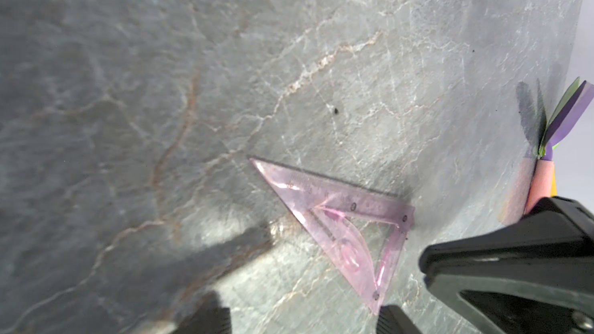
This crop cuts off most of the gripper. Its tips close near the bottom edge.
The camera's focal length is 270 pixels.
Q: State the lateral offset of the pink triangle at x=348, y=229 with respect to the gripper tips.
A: My estimate is 25mm right.
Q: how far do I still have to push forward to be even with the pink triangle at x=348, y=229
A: About 45mm.
